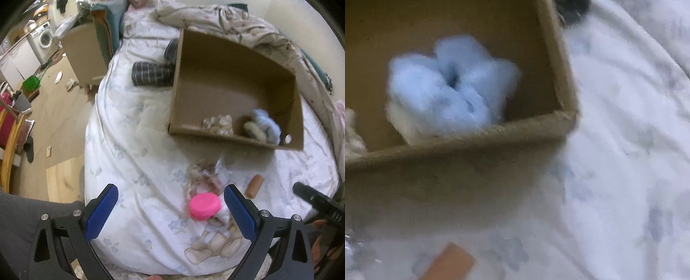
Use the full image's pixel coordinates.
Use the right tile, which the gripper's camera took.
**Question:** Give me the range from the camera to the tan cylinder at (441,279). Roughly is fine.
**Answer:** around 197 millimeters

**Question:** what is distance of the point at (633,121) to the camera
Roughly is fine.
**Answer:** around 233 millimeters

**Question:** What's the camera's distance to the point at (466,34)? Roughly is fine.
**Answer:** around 255 millimeters

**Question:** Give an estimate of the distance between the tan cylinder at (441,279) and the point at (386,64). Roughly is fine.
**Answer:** around 183 millimeters

